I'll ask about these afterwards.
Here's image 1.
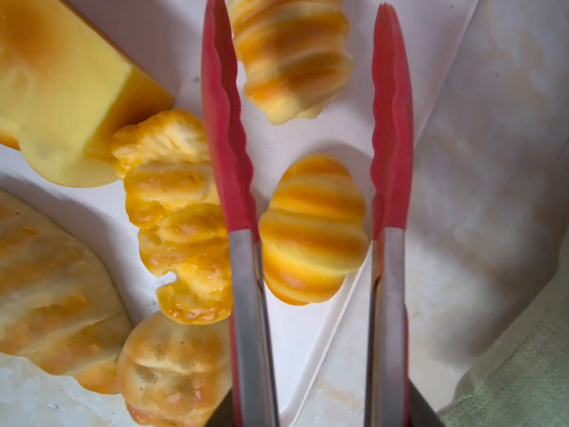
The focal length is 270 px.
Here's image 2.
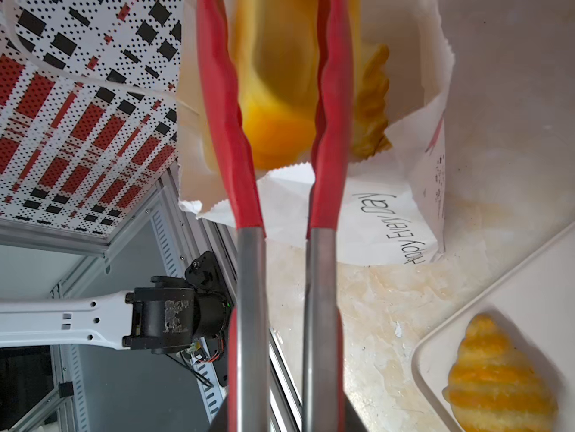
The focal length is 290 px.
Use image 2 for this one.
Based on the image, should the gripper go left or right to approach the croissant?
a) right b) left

a

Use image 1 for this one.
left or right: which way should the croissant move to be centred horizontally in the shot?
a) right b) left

a

